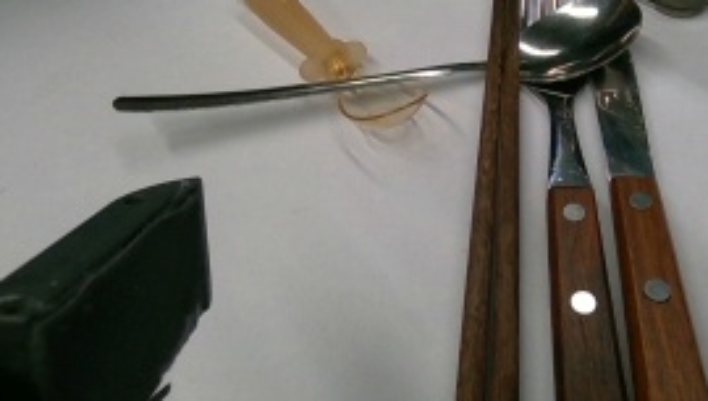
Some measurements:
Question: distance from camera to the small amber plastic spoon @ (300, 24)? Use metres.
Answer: roughly 0.230 m

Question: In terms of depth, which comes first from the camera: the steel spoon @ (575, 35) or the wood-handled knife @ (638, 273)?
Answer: the wood-handled knife

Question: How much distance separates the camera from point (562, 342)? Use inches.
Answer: roughly 5.0 in

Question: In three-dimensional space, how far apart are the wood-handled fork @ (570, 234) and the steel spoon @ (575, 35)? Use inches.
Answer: roughly 3.0 in

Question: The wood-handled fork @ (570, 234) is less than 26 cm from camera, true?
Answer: yes

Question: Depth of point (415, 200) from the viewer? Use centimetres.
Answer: roughly 17.3 cm

